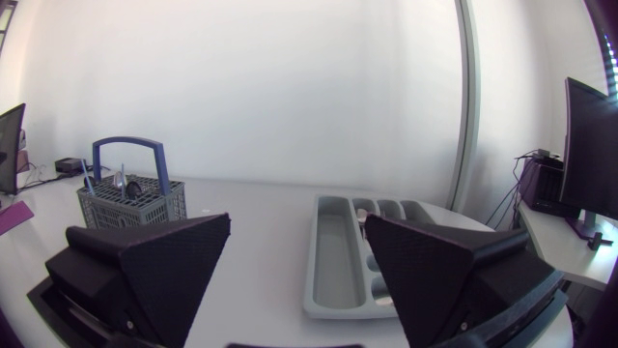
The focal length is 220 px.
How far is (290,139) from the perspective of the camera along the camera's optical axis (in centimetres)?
79.6

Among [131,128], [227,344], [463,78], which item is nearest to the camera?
[227,344]

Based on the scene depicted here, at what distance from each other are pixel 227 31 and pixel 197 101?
0.982 feet

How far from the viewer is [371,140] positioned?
80.0 centimetres

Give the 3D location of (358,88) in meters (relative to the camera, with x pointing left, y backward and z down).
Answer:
(-0.215, -0.758, -0.274)

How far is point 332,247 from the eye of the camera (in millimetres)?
418

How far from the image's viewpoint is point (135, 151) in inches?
31.15

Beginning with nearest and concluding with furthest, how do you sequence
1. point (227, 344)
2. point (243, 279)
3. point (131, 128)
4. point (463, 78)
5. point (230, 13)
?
point (227, 344)
point (243, 279)
point (463, 78)
point (230, 13)
point (131, 128)

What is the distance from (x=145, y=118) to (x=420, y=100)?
1.156 m

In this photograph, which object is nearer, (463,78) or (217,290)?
(217,290)

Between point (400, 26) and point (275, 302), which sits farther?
point (400, 26)

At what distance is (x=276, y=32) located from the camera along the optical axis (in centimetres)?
70.8

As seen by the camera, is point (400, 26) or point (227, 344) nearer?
point (227, 344)

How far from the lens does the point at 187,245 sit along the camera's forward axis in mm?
65

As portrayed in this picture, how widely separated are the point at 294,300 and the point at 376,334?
12.9 centimetres

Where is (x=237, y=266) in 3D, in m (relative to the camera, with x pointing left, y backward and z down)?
(0.110, -0.341, 0.180)

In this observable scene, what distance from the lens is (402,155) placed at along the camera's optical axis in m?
0.813

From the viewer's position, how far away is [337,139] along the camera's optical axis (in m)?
0.797

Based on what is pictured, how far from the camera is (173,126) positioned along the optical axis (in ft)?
2.547

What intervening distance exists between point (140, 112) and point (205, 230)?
38.67 inches

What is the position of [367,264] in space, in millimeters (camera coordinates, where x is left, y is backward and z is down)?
(-110, -322, 166)

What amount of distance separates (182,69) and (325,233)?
2.588 ft

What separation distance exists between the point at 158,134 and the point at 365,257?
881 mm
